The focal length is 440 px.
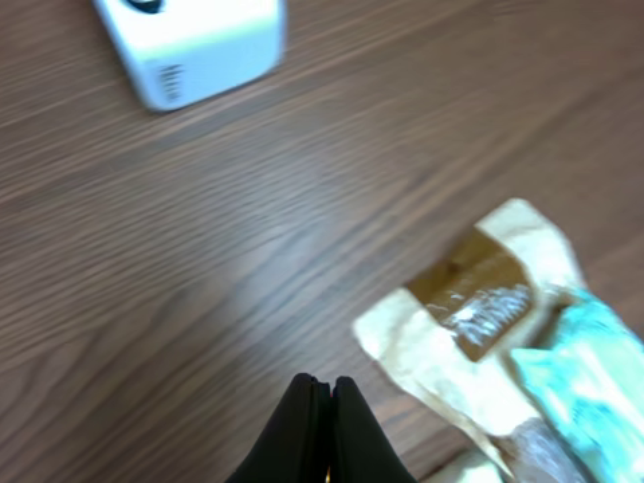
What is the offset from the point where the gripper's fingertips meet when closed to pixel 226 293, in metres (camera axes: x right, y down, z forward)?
(-0.058, -0.002, 0.173)

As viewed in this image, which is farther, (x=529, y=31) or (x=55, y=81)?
(x=529, y=31)

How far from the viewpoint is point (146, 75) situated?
9.30 inches

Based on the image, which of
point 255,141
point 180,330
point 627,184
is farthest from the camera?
point 627,184

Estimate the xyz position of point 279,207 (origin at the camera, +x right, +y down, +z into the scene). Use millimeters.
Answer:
(-27, -22, 283)

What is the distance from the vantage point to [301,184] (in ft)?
0.94

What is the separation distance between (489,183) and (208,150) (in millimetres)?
197

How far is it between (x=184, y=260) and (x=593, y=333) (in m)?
0.25

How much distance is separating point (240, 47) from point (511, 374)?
25.0 centimetres

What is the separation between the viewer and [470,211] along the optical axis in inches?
12.13

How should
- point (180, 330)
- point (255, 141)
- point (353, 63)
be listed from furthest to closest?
1. point (353, 63)
2. point (255, 141)
3. point (180, 330)

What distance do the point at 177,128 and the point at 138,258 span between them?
0.282 feet

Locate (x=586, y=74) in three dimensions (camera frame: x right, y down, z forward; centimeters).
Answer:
(21.3, -13.4, 34.7)

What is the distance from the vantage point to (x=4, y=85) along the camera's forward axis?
262 millimetres

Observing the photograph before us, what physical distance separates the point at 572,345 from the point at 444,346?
7.2 cm

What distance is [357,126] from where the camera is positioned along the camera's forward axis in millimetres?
301

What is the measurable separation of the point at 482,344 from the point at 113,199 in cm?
23.9

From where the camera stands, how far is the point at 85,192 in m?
0.26

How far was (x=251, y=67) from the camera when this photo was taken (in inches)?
10.90

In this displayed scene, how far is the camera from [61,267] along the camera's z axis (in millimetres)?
253

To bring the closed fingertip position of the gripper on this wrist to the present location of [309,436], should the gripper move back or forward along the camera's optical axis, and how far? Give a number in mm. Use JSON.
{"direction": "back", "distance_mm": 27}

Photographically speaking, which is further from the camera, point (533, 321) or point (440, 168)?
point (440, 168)

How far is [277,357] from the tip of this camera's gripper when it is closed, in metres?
0.18

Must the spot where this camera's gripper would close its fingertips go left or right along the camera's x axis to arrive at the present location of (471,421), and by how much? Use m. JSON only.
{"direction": "right", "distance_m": 0.090}

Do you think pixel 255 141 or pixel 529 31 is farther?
pixel 529 31

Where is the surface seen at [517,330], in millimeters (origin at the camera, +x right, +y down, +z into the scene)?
(120, 55, 268)

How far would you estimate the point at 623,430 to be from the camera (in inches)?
9.59
